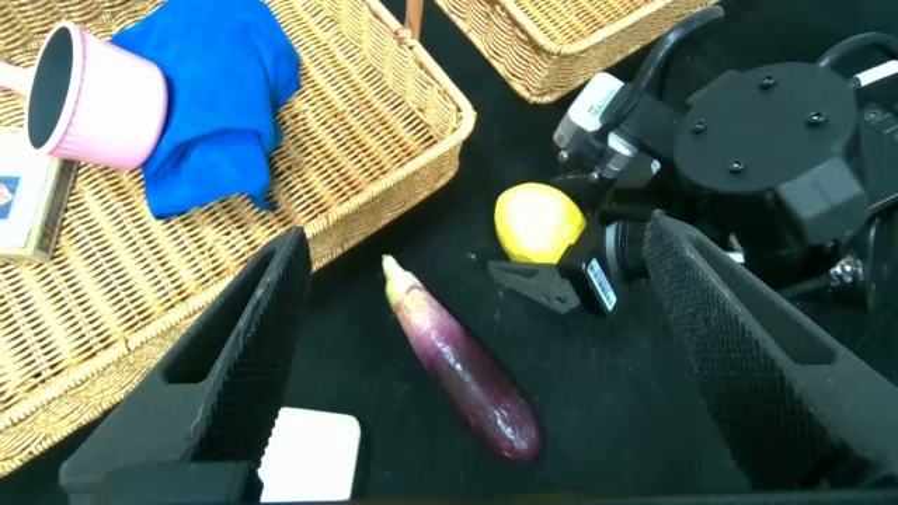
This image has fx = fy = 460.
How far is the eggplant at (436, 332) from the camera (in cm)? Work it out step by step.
Actual size ≈ 17.0 cm
Edges: (383, 262), (531, 458)
Apparent size = √((531 − 383)² + (458 − 262)²) = 246 px
Distance = focal length × actual size ÷ apparent size = 460 × 17.0 ÷ 246 = 31.8 cm
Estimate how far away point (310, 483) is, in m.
0.277
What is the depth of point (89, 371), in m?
0.241
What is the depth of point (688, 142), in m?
0.206
